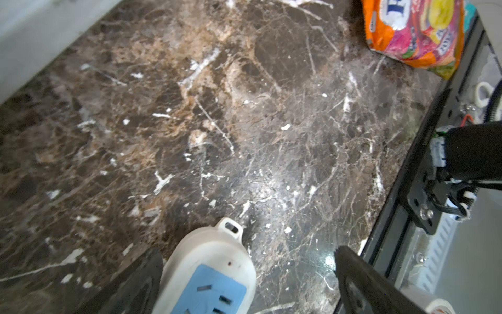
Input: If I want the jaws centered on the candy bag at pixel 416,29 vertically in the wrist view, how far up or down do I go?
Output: 12.0 cm up relative to the gripper axis.
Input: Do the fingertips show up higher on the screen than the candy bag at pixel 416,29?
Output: No.
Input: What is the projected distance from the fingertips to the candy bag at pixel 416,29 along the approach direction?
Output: 17.5 cm more.
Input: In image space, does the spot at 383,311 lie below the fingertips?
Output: Yes.
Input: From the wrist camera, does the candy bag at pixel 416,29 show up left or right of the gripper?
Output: Right!
